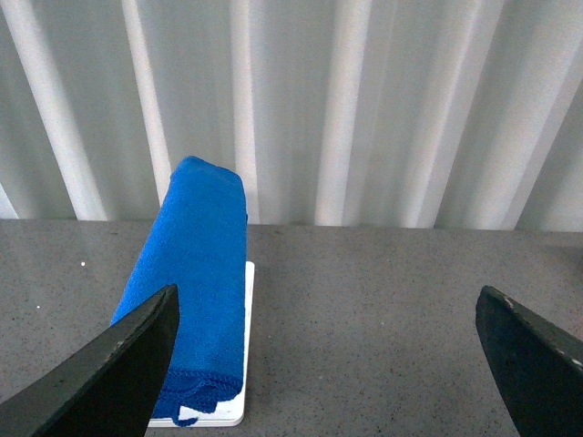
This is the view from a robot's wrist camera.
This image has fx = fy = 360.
From the viewpoint of this photo, the towel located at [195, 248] is 33.0cm away.
Measured sideways from the fingers, the position of the towel is 9.6cm left.
